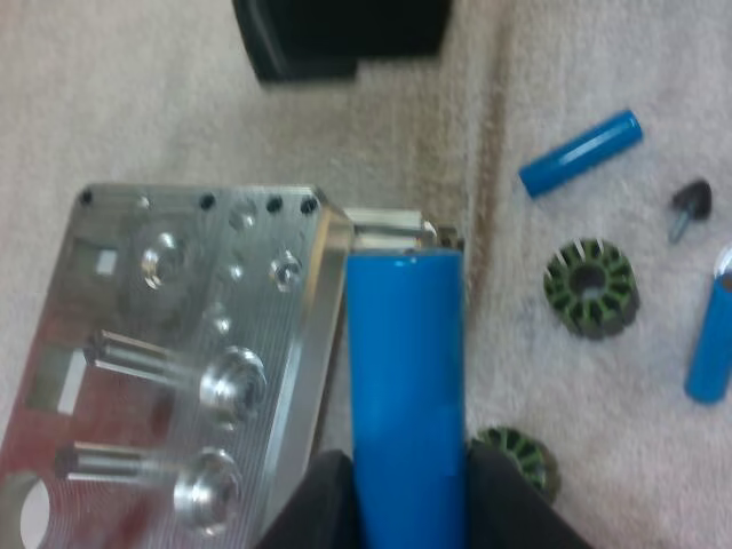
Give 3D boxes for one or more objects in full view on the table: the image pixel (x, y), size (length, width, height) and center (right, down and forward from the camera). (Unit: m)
green black gear: [590, 285]; [0.041, 0.039, 0.039]; [0.112, 0.010, 0.340] m

